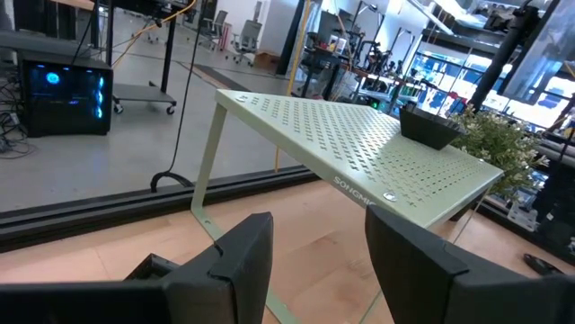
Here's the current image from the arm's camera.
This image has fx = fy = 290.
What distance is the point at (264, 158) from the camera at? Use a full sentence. The point at (264, 158) lies at roughly 8.0 ft from the camera.
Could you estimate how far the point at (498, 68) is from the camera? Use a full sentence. The point at (498, 68) lies at roughly 3.1 ft from the camera.
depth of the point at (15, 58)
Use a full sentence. The camera sees the point at (15, 58) at a depth of 6.1 ft.
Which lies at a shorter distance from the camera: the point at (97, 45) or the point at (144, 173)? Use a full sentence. Checking the point at (97, 45) against the point at (144, 173), the one with less depth is the point at (144, 173).
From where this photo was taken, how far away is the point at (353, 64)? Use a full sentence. In camera coordinates, the point at (353, 64) has a depth of 12.8 ft.
